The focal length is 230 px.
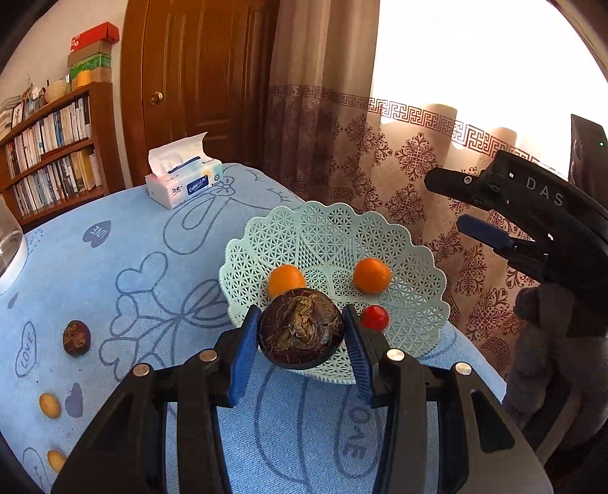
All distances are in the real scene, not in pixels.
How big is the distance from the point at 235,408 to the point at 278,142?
38.91 inches

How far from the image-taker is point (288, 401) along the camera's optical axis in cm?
15.8

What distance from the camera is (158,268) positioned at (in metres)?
0.247

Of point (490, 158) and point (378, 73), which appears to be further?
point (378, 73)

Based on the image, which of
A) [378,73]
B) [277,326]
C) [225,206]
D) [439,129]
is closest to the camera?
[277,326]

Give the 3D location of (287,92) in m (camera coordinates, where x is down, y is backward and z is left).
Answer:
(-0.624, -0.771, 0.058)

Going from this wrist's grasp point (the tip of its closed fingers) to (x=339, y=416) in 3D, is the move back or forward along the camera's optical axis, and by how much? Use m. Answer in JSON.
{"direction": "forward", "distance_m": 0.020}

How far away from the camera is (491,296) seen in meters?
0.330

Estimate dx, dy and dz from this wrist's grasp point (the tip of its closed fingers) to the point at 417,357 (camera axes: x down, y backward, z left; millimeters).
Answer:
(44, -15, -86)

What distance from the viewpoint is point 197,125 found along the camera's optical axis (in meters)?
1.017

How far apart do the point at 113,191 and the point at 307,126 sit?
38.73 inches

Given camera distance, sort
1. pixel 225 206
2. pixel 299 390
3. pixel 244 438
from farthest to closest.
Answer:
pixel 225 206 > pixel 299 390 > pixel 244 438

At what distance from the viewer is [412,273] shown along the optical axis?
0.242 m

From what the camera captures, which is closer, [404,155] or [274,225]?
[274,225]

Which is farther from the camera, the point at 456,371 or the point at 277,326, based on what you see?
the point at 277,326

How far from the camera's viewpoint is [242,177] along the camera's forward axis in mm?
446

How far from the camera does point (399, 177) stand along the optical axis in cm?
61.6

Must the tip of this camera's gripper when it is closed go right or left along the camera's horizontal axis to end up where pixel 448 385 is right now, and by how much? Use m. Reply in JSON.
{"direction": "right", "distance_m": 0.053}

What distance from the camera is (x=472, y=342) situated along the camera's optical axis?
0.372m

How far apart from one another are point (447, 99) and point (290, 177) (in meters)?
0.698

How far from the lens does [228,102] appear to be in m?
1.008

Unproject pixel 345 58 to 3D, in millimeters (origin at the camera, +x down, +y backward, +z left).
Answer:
(-699, -626, -158)

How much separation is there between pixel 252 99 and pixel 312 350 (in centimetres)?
129.8

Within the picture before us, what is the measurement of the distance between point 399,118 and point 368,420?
2.085 feet

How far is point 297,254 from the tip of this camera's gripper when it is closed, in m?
0.151

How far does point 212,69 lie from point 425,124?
103.6 centimetres

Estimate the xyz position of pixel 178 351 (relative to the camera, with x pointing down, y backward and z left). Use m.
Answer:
(0.092, -0.176, 0.112)
